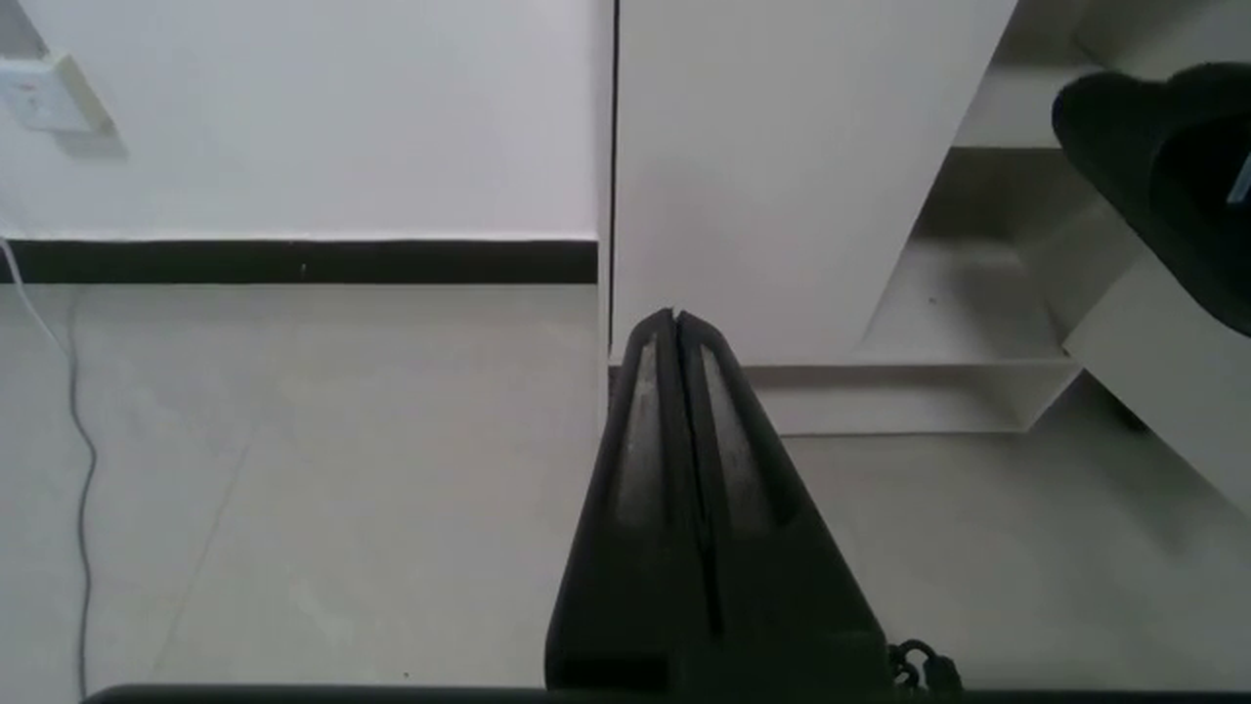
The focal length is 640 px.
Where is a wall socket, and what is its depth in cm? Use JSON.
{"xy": [53, 104], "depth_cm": 59.8}
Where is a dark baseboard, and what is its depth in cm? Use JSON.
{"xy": [262, 261], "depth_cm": 74.9}
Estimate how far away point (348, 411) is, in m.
0.69
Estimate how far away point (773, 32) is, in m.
0.36
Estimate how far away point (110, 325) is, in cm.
74.2
